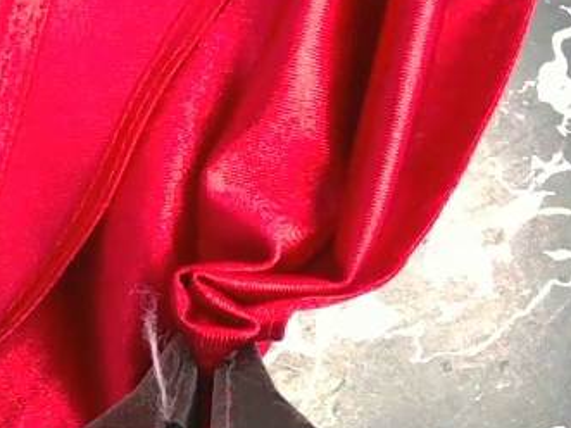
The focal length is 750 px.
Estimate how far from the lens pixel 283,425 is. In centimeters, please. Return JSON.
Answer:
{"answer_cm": 9.4}
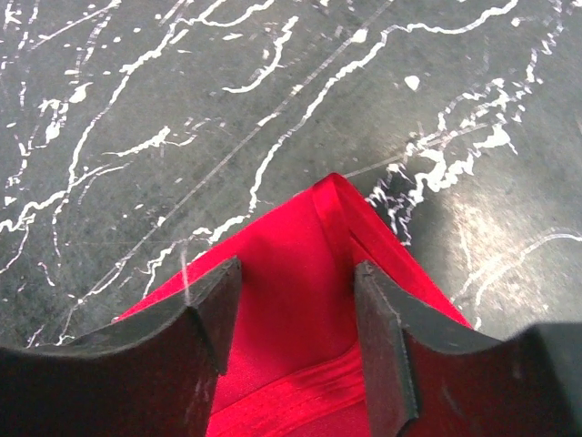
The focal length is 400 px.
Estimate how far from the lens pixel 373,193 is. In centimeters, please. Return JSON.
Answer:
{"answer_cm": 15.0}
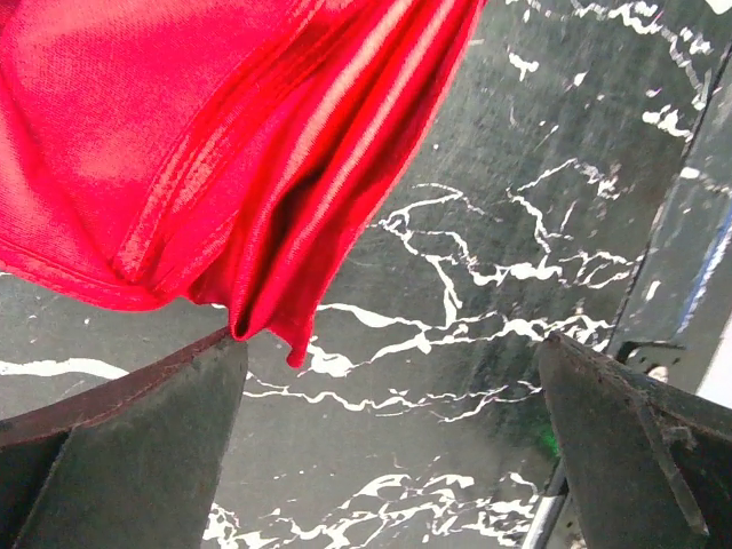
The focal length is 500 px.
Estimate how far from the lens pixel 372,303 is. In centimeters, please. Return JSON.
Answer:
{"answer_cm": 22.9}
